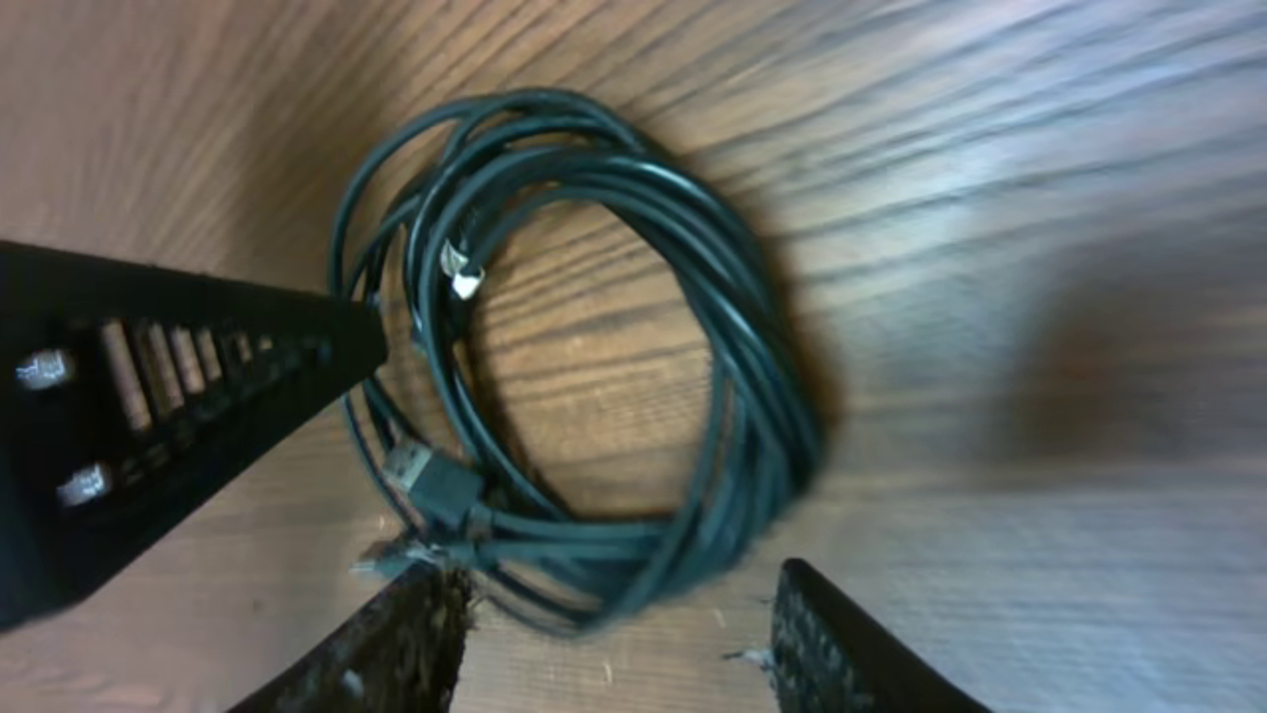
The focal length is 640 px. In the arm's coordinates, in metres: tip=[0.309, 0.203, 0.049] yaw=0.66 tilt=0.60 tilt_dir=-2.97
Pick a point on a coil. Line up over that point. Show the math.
Coil: at (763, 387)
Where the gripper would land: (743, 490)
Error right in the image ≈ 0.004 m
Error up in the image ≈ 0.023 m
Image right, in the arm's axes = (cos(yaw), sin(yaw)) = (cos(0.66), sin(0.66)) = (0.790, 0.613)
Image up, in the arm's axes = (-sin(yaw), cos(yaw)) = (-0.613, 0.790)
Move = error right × image right + error up × image up = 0.004 × (0.790, 0.613) + 0.023 × (-0.613, 0.790) = (-0.011, 0.021) m
New position = tip + move = (0.309, 0.203) + (-0.011, 0.021) = (0.298, 0.224) m
Distance to move = √((-0.011)² + 0.021²) = 0.024 m
Lined up before moving (within 0.02 m)? 0.024 ≥ 0.02, so no
